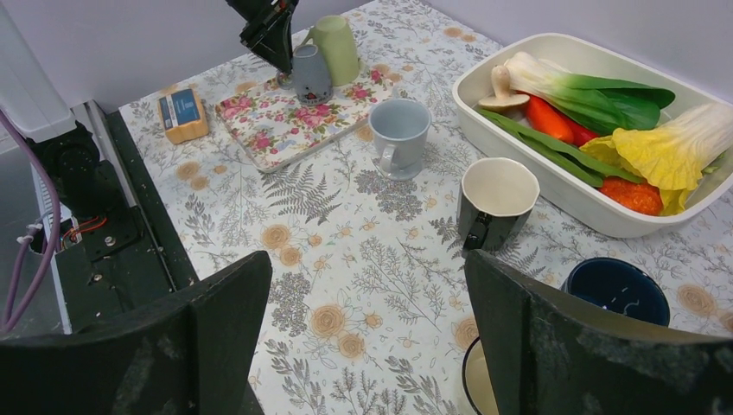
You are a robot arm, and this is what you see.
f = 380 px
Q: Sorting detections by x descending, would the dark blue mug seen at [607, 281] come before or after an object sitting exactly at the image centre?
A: before
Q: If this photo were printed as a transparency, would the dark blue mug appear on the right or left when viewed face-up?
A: right
